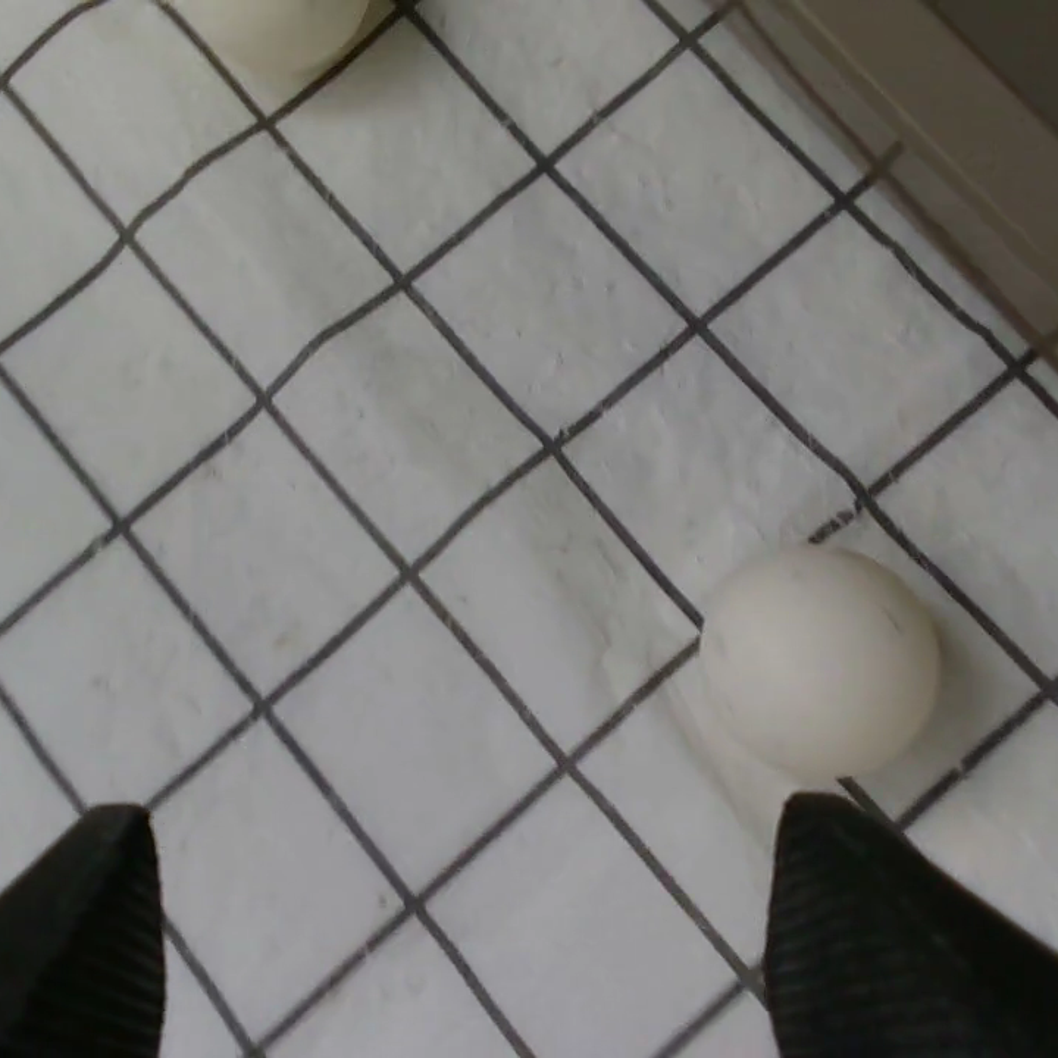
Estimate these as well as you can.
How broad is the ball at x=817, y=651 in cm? The span of the ball at x=817, y=651 from edge to edge is 4.1 cm.
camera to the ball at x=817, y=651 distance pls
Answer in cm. From where the picture was taken, the ball at x=817, y=651 is about 22.5 cm away.
